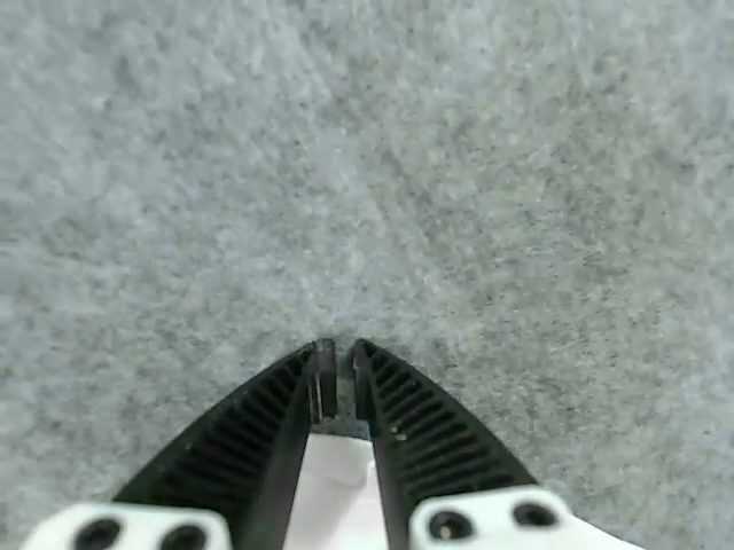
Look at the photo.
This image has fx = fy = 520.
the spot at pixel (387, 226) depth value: 11.3 cm.
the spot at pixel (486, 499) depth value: 7.5 cm.
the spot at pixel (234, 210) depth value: 10.8 cm.
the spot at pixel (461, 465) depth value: 8.5 cm.
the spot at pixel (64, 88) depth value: 9.7 cm.
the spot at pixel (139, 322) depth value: 11.2 cm.
